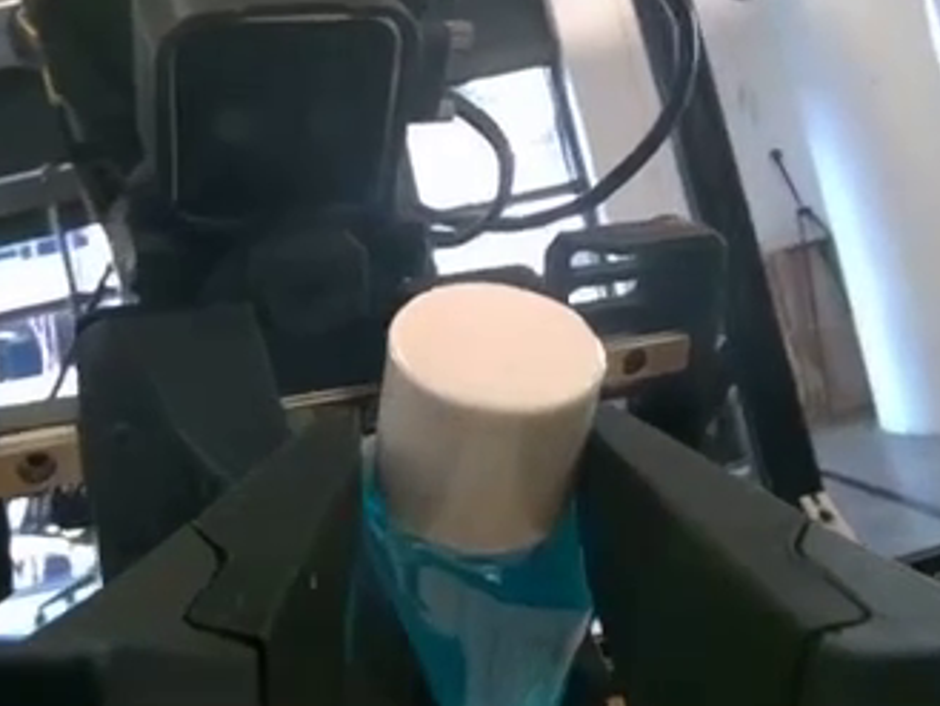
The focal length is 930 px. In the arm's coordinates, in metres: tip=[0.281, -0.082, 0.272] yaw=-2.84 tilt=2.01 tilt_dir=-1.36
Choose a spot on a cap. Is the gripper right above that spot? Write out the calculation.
Cap: pixel (490, 418)
Spot straight below the gripper: (526, 668)
Error right in the image: about -0.001 m
Error up in the image: about -0.023 m (measured in the arm's xy plane; from this camera angle, the point appears above the landing spot)
Image right, in the arm's axes = (cos(yaw), sin(yaw)) = (cos(-2.84), sin(-2.84)) = (-0.955, -0.297)
Image up, in the arm's axes = (-sin(yaw), cos(yaw)) = (0.297, -0.955)
Move = error right * image right + error up * image up = -0.001 * (-0.955, -0.297) + (-0.023) * (0.297, -0.955) = (-0.006, 0.022) m
New position = tip + move = (0.281, -0.082) + (-0.006, 0.022) = (0.275, -0.060) m
Distance to move = sqrt((-0.006)^2 + 0.022^2) = 0.023 m
Lined up (within 0.02 m)? 0.023 >= 0.02, so no
